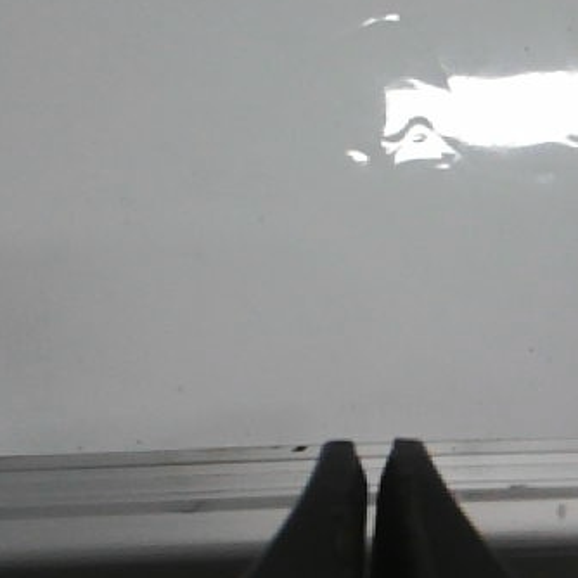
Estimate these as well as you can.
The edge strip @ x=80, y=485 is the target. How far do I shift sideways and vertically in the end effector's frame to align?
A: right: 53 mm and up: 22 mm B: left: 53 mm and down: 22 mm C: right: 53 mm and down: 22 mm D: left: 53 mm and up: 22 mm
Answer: B
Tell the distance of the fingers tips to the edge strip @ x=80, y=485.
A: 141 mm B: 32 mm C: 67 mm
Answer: C
